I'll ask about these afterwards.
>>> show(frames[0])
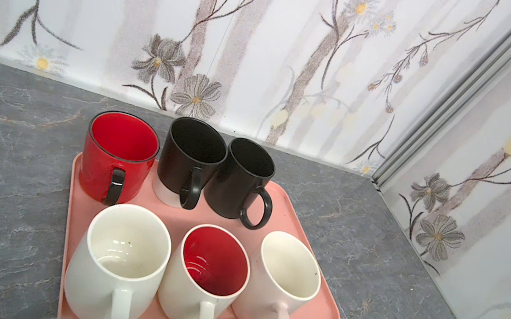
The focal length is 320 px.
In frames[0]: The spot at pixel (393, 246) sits 73.6 centimetres from the camera.
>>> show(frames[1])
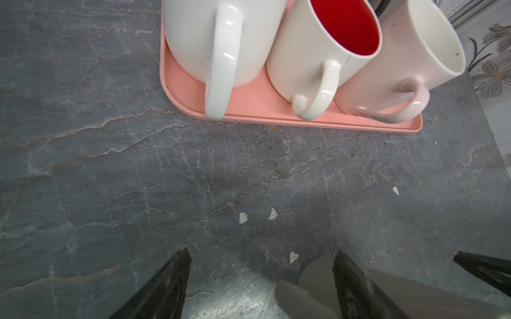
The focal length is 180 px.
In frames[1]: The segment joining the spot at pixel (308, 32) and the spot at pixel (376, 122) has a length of 18.5 centimetres.
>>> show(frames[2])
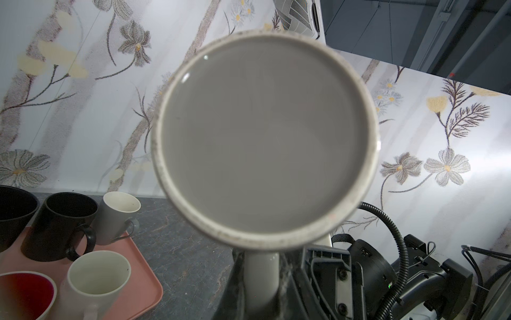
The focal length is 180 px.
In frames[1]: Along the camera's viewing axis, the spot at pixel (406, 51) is 15.1 centimetres out.
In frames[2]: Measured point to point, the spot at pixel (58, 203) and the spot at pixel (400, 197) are 93.4 centimetres apart.
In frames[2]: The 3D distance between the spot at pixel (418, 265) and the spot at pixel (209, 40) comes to 81.8 centimetres.
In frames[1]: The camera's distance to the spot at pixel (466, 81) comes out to 46.7 centimetres.
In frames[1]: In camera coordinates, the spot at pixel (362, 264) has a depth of 19.4 centimetres.
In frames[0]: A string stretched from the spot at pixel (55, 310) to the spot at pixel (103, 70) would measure 41.6 centimetres.
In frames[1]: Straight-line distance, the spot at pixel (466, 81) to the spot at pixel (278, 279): 67.3 centimetres.
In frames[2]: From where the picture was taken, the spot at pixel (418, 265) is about 27.4 centimetres away.
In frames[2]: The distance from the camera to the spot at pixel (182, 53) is 61.9 centimetres.
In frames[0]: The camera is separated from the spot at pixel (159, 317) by 35.8 centimetres.
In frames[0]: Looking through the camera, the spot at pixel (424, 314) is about 62.9 centimetres away.
